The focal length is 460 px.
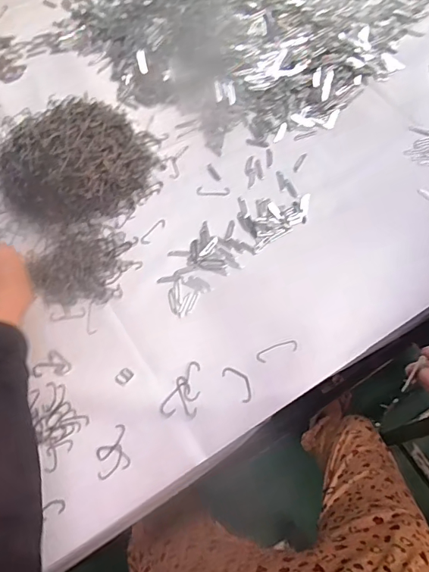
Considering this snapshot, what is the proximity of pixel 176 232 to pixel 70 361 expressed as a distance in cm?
20.9

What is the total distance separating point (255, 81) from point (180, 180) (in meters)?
0.21

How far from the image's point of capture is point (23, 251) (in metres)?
0.61

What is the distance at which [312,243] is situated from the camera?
23.32 inches

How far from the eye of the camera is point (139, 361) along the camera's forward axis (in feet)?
1.75

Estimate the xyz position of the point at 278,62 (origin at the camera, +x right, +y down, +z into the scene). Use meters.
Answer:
(0.098, -0.342, 0.699)

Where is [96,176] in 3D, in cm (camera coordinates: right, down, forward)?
(-14.8, -13.8, 57.3)

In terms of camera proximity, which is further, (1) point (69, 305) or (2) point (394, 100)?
(2) point (394, 100)

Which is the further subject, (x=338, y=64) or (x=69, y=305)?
(x=338, y=64)

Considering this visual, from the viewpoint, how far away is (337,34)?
2.367 feet

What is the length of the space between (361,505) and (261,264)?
340 mm

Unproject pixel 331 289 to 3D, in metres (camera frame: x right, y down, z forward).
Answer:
(0.145, 0.005, 0.564)

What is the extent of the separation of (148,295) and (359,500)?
15.35 inches

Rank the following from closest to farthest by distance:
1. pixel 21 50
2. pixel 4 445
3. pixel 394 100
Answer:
pixel 4 445 → pixel 394 100 → pixel 21 50

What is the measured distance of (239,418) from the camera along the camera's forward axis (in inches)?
19.55

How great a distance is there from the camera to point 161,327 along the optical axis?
1.806 feet

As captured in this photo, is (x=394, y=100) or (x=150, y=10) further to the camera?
(x=150, y=10)

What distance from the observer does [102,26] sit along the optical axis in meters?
0.79

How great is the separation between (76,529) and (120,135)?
457 millimetres

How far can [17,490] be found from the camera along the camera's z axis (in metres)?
0.34

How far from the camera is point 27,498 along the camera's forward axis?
0.34m

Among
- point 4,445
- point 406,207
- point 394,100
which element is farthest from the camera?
point 394,100

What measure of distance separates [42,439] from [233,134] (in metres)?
0.48
